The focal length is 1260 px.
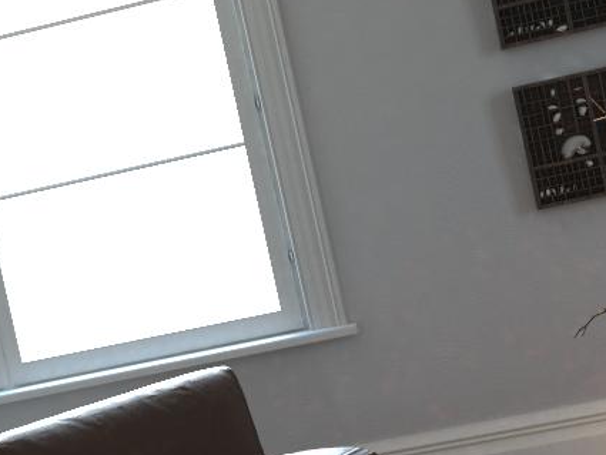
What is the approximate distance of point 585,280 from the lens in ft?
13.8

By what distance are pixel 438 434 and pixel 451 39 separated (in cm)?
134

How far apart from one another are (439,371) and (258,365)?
2.06 feet

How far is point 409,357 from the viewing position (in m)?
4.33

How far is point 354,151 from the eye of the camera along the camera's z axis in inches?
170

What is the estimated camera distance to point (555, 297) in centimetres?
424

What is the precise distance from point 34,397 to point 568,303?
1884 millimetres

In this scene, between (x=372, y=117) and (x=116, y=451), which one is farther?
(x=372, y=117)

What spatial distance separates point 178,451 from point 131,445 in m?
0.15

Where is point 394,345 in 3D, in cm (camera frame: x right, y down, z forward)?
(31, 41, 433)

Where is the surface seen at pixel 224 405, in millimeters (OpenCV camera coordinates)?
(-228, 519, 3689)

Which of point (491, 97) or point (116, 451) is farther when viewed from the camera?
point (491, 97)

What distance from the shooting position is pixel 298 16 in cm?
431

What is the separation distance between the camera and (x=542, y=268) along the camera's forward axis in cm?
424

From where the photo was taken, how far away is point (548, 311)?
425cm

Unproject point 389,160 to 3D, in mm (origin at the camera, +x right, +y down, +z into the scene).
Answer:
(296, -228, 4296)

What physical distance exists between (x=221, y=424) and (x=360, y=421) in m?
0.84

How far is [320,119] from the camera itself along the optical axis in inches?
170

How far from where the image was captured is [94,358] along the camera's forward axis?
4544 millimetres

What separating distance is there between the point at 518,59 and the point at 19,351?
2.05m
